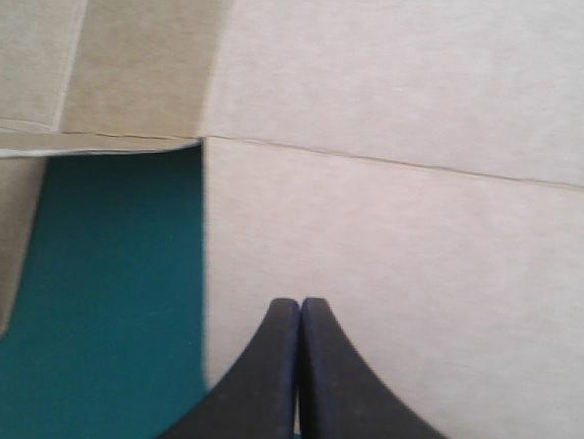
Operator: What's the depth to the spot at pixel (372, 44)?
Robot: approximately 8.4 inches
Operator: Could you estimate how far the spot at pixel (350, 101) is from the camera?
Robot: approximately 8.4 inches
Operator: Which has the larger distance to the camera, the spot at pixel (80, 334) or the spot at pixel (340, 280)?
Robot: the spot at pixel (80, 334)
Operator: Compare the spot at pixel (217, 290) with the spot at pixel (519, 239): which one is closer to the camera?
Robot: the spot at pixel (519, 239)
